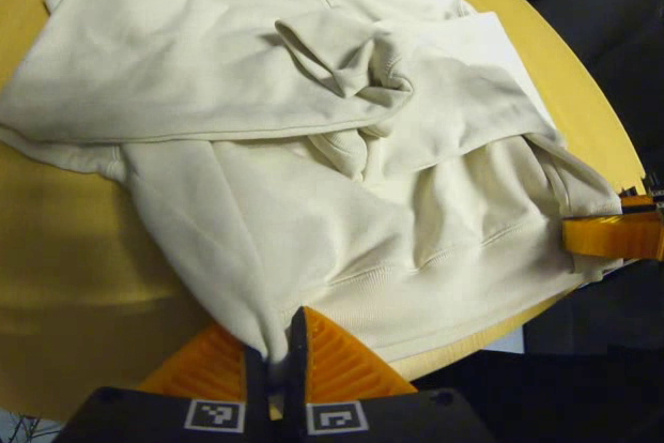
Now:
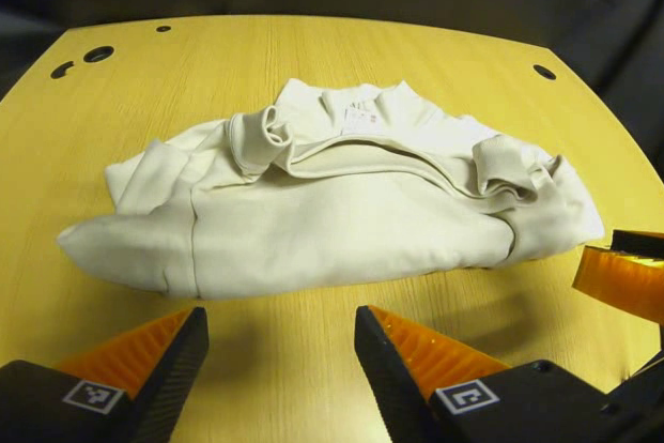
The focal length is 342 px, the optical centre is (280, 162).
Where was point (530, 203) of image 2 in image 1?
moved
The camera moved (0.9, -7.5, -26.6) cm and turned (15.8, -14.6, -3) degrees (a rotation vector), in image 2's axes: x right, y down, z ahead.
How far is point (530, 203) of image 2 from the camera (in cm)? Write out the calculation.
Same point in image 1: it moved, so can't triangulate
Estimated depth ≈ 24.7 cm
